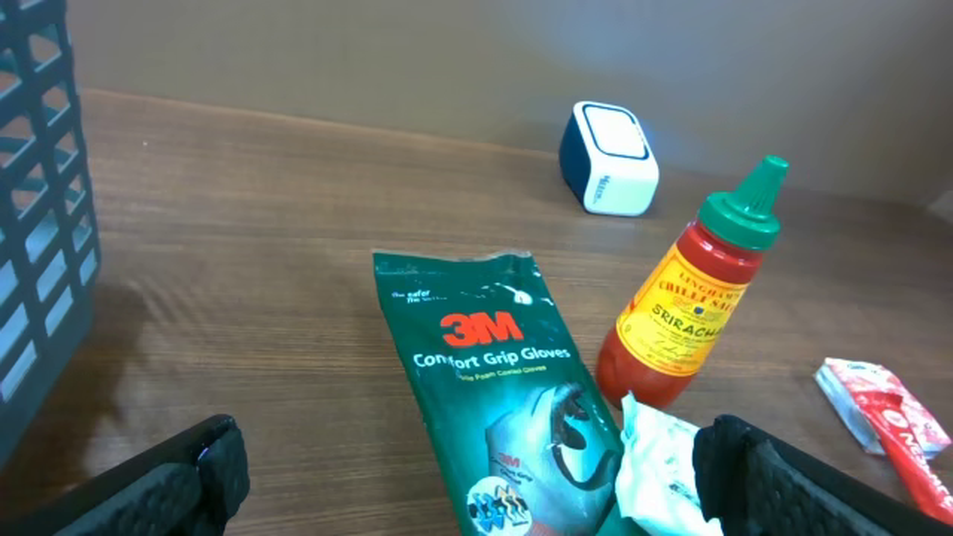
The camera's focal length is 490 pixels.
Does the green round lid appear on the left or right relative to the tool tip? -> right
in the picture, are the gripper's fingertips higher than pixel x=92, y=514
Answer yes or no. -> Yes
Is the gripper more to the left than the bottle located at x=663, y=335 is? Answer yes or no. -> Yes
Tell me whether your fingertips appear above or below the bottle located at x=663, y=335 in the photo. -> Below
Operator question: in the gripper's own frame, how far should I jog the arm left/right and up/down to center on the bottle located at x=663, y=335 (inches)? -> right 4.5 / down 3.7
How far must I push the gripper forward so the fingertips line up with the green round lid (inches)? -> 6.7
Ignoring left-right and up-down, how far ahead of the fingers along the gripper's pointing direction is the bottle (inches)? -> 7.0
